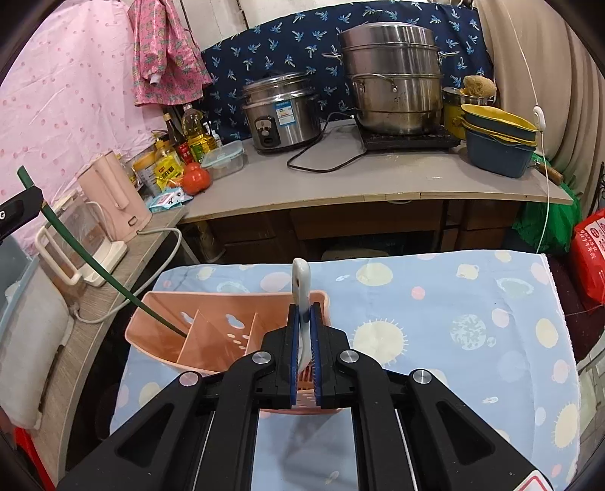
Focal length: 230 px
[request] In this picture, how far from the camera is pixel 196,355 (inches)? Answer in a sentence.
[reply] Pixel 196,355 sits 7 in from the camera.
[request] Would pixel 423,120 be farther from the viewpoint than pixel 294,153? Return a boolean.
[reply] false
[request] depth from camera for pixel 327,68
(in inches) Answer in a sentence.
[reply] Looking through the camera, pixel 327,68 is about 28 in away.
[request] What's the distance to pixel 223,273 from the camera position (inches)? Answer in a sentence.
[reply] Pixel 223,273 has a depth from the camera of 16 in.
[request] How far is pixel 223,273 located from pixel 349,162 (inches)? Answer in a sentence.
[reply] From pixel 223,273 to pixel 349,162 it is 16 in.
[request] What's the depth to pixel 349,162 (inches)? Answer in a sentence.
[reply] Pixel 349,162 appears at a camera distance of 22 in.
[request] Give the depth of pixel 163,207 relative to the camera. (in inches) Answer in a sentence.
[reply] Pixel 163,207 sits 23 in from the camera.
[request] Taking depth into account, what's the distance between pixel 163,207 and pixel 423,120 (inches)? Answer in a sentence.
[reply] The distance from pixel 163,207 to pixel 423,120 is 30 in.
